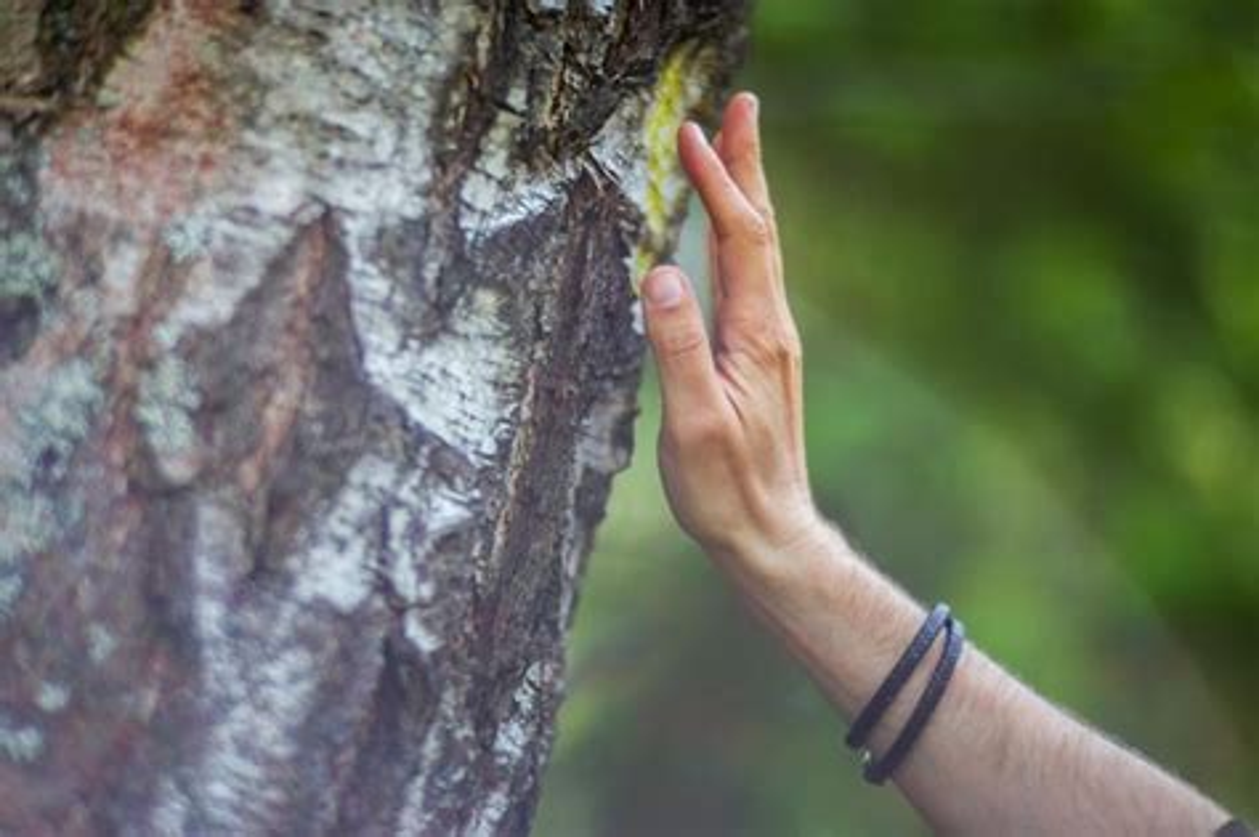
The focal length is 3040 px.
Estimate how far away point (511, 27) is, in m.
0.899
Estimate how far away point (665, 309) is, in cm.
99.5
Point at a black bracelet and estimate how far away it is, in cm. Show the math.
Location: (923, 705)
Opposite edges: (877, 782), (965, 628)
Apparent size = √((965 − 877)² + (782 − 628)²) = 177 px
True size ≈ 6.6 cm
Depth = focal length × true size / apparent size = 3040 × 6.6 / 177 = 113.4 cm
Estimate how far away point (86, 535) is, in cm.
86.2
